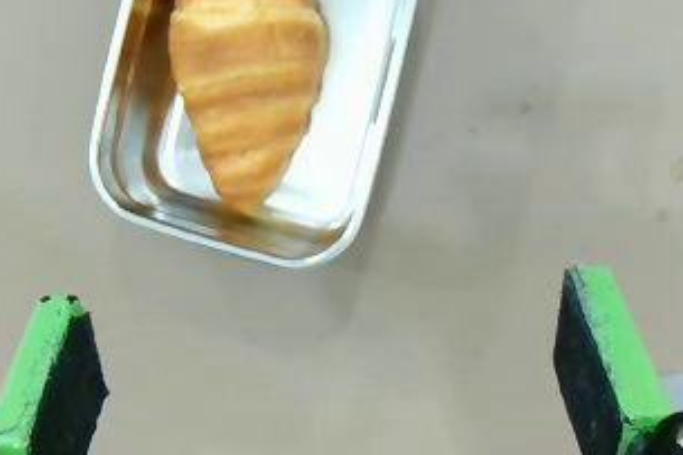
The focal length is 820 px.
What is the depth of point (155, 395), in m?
0.403
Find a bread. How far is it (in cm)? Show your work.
Location: (249, 30)
Edges: (168, 35), (321, 73)
Span in the image = √((321 − 168)² + (73 − 35)²) = 158 px
Physical span ≈ 7.1 cm
Distance = focal length × physical span / span in the image = 820 × 7.1 / 158 = 36.8 cm
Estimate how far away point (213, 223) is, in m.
0.384
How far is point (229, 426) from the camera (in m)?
0.393
